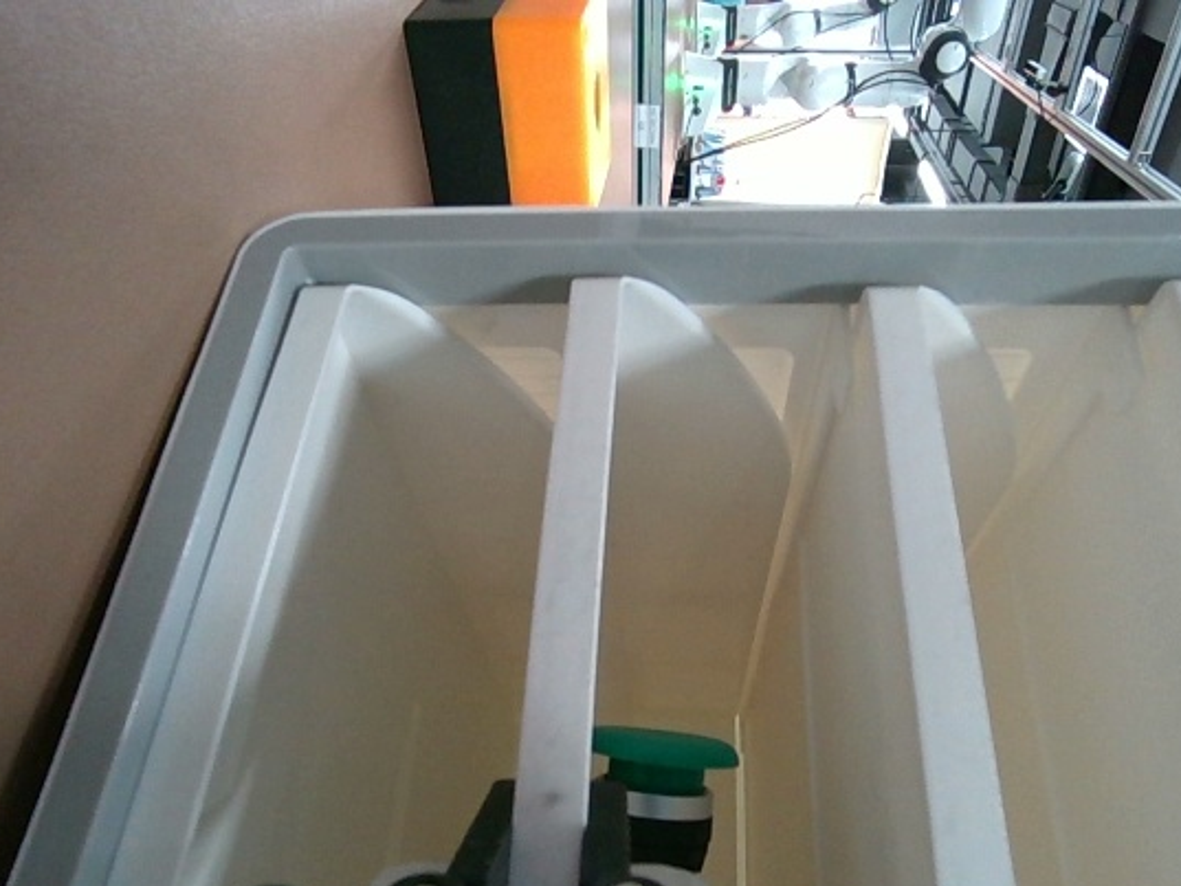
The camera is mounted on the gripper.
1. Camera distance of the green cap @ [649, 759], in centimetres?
~19.8 centimetres
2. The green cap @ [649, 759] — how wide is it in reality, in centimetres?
~1.4 centimetres
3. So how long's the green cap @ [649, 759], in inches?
~1.1 inches
